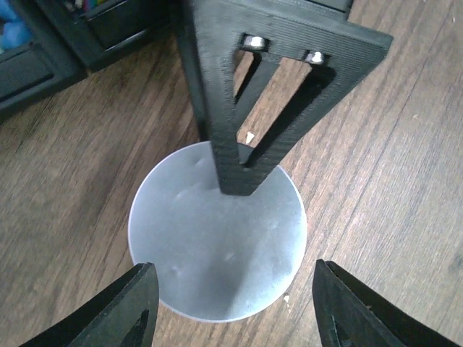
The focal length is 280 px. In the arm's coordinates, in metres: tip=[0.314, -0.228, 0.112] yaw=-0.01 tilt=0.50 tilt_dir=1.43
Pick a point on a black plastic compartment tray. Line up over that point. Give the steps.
Black plastic compartment tray: pixel (118, 27)
Spot straight below the gripper: (231, 256)
Error right in the picture ≈ -0.061 m
Error up in the picture ≈ 0.123 m
Picture right, in the arm's axes = (cos(yaw), sin(yaw)) = (cos(-0.01), sin(-0.01)) = (1.000, -0.010)
Picture up, in the arm's axes = (-sin(yaw), cos(yaw)) = (0.010, 1.000)
Move = error right * picture right + error up * picture up = -0.061 * (1.000, -0.010) + 0.123 * (0.010, 1.000) = (-0.060, 0.124) m
New position = tip + move = (0.314, -0.228) + (-0.060, 0.124) = (0.254, -0.104) m
Distance to move = sqrt((-0.060)^2 + 0.124^2) = 0.138 m
Already lined up (within 0.02 m)? 0.138 >= 0.02, so no
